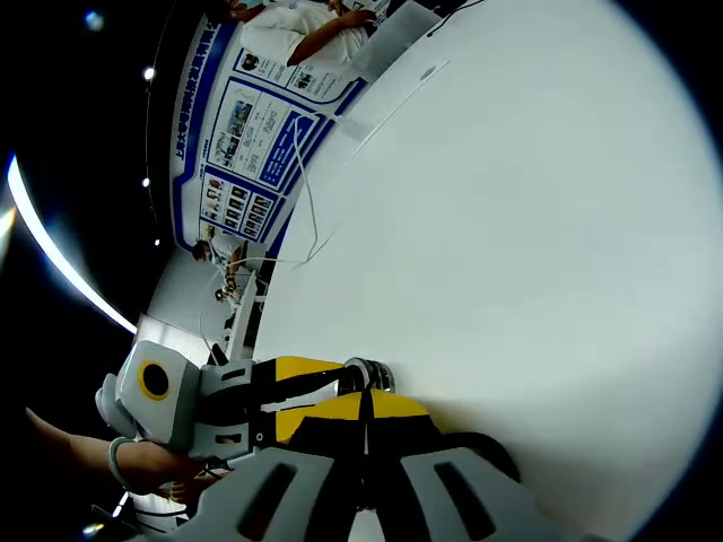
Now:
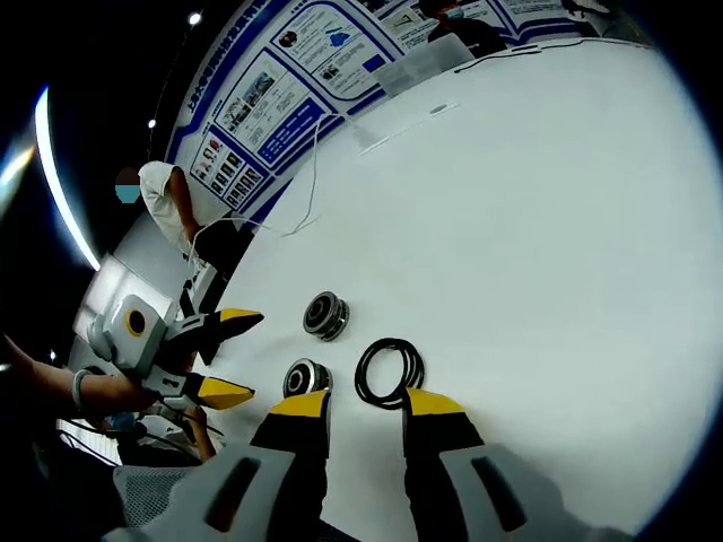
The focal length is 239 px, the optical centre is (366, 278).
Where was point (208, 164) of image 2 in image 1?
[215, 203]
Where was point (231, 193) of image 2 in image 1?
[246, 225]
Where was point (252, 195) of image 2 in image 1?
[268, 221]
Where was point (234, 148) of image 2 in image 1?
[235, 181]
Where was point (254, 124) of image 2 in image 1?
[247, 153]
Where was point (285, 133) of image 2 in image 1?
[280, 152]
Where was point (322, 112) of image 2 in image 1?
[310, 121]
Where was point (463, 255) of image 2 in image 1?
[553, 279]
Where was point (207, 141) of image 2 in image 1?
[207, 182]
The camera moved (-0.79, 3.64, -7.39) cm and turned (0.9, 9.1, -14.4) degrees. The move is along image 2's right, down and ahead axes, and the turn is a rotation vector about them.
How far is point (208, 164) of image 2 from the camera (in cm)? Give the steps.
Same point in image 1: (215, 203)
Lens distortion: too large to triangulate
Depth by eye ≈ 249.1 cm
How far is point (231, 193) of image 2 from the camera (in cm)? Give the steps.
Same point in image 1: (246, 225)
Lens distortion: too large to triangulate
Depth by eye ≈ 291.1 cm
